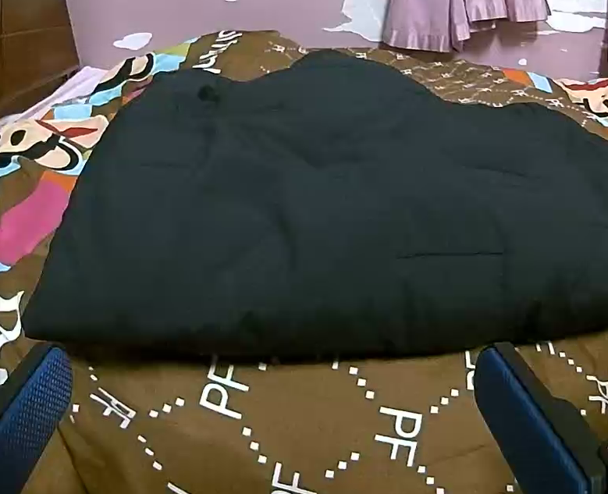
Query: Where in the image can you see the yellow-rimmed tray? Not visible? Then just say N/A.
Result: N/A
